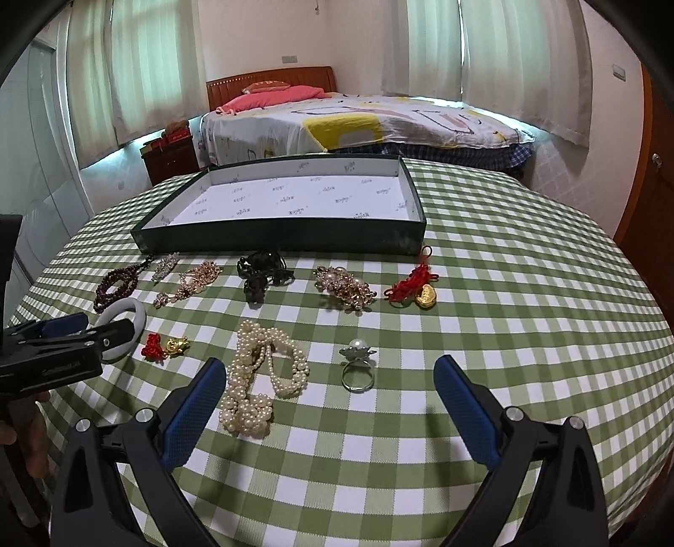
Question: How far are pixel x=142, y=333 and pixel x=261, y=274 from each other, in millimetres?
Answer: 118 mm.

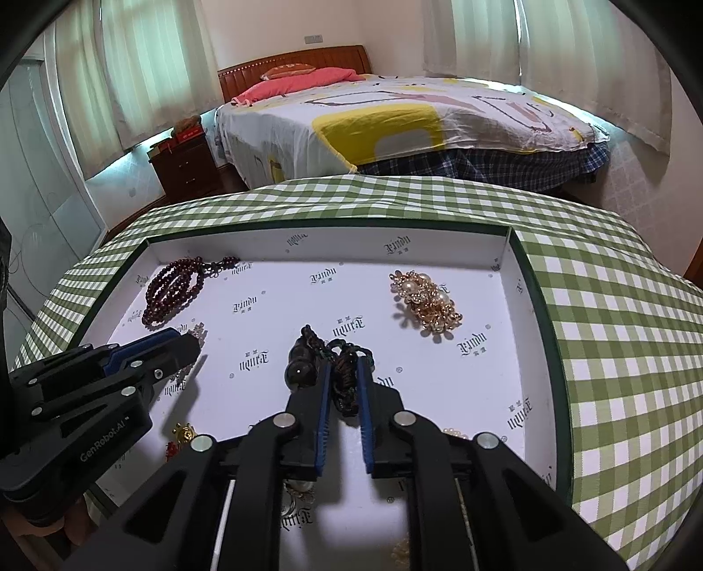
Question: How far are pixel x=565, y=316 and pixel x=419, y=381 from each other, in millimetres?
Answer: 115 mm.

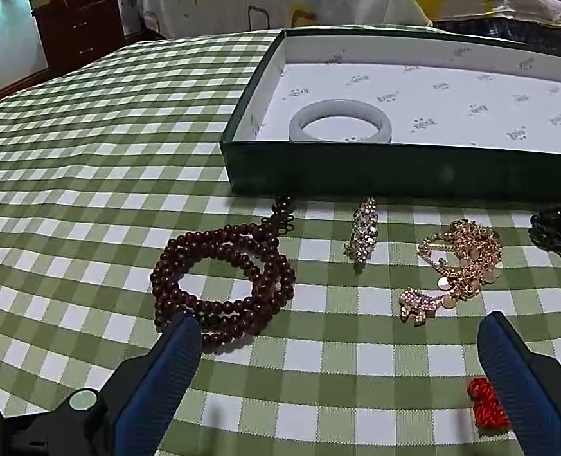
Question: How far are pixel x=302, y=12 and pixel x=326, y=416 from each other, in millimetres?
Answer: 705 mm.

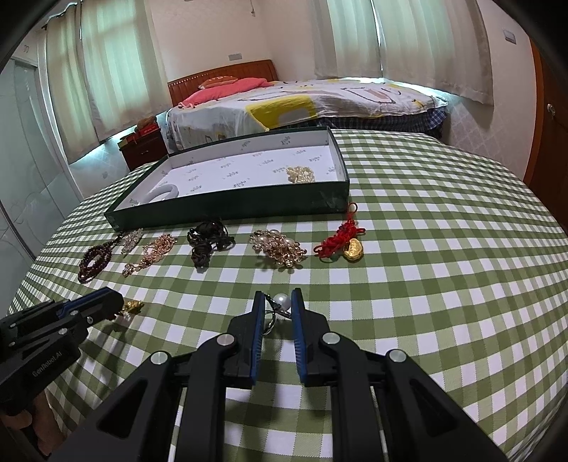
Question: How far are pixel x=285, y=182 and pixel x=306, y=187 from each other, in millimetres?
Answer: 83 mm.

